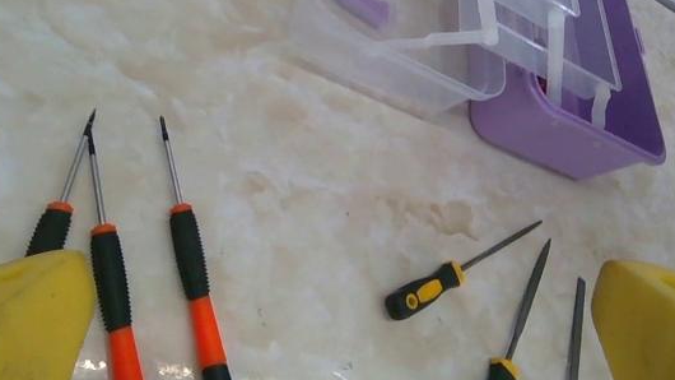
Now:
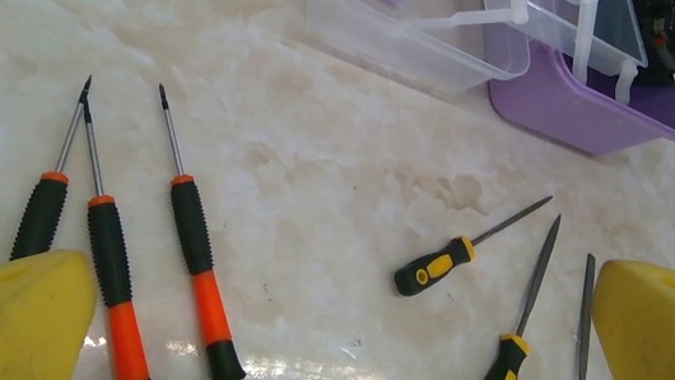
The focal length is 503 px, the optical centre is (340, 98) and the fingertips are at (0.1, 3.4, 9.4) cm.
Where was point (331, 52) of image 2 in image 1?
[326, 82]
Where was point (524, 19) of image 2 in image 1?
[494, 41]
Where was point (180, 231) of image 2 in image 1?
[178, 258]
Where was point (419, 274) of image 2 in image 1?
[409, 299]
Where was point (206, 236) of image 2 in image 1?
[203, 262]
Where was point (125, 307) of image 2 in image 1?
[125, 332]
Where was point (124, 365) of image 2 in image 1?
out of view
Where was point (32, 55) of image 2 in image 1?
[40, 90]
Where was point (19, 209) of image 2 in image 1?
[26, 238]
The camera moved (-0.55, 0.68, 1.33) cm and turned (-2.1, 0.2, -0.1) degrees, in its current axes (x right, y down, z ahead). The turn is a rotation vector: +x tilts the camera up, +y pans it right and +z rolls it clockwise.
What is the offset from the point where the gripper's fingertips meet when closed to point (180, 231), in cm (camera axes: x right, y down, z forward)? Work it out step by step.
Same point in image 1: (178, 258)
Lens distortion: small
Without the rotation = (178, 258) rotated by (2.1, -0.2, 0.1) degrees = (178, 238)
Shift in y = 238 − 231 = 7 px, too small to triangulate
Estimated depth ≈ 23.1 cm
Right of the camera = (x − centre x) × depth / focal length = (180 − 340) × 23.1 / 503 = -7.3 cm
Down from the camera = (y − centre y) × depth / focal length = (231 − 98) × 23.1 / 503 = 6.1 cm
Offset = (right, down, depth) − fingertips = (-7.3, 6.1, 23.1) − (0.1, 3.4, 9.4) = (-7.4, 2.7, 13.7) cm
Between the fingers? no
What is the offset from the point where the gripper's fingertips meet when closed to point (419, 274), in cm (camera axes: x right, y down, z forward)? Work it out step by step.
Same point in image 1: (409, 299)
Lens distortion: small
Without the rotation = (409, 299) rotated by (2.1, -0.2, 0.1) degrees = (406, 278)
Shift in x = 406 − 419 = -13 px
Pixels from centre = 406 − 340 = 66 px
Depth = (focal length × move right − pixels from centre × move ahead) / shift = (503 × (-0.55) − 66 × 1.33) / (-13) = (-276.65 − 87.78) / (-13) = -364.43 / (-13) = 28.0 cm
Right of the camera = (x − centre x) × depth / focal length = (419 − 340) × 28.0 / 503 = 4.4 cm
Down from the camera = (y − centre y) × depth / focal length = (274 − 98) × 28.0 / 503 = 9.8 cm
Offset = (right, down, depth) − fingertips = (4.4, 9.8, 28.0) − (0.1, 3.4, 9.4) = (4.3, 6.4, 18.6) cm
Between the fingers? no
